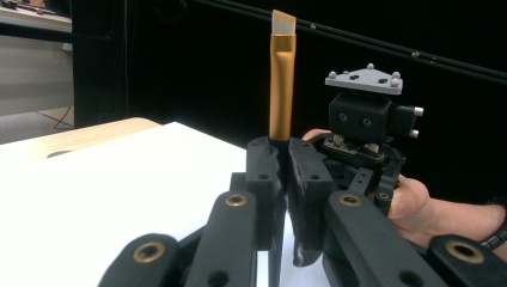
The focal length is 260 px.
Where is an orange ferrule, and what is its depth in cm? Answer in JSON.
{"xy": [281, 90], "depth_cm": 9.4}
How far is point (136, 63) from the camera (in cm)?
137.0
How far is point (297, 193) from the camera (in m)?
0.084
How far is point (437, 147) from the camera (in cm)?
101.5
